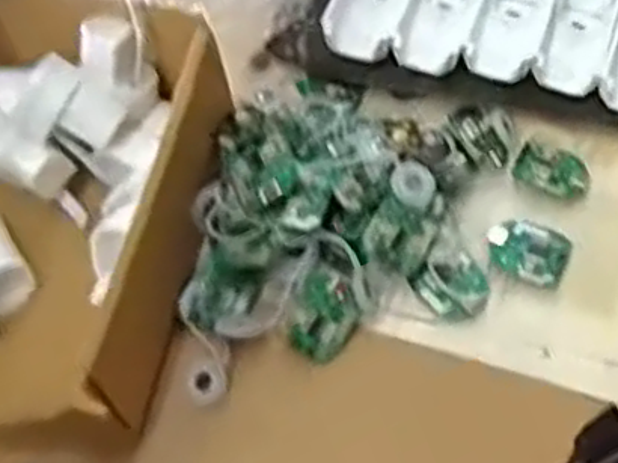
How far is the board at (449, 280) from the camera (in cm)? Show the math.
Edge pixels: (424, 260), (482, 311)
Real size ≈ 3.4 cm
Apparent size = √((482 - 424)² + (311 - 260)²) = 77 px
Focal length ≈ 990 px
Distance = focal length · real size / apparent size = 990 · 3.4 / 77 = 43.7 cm
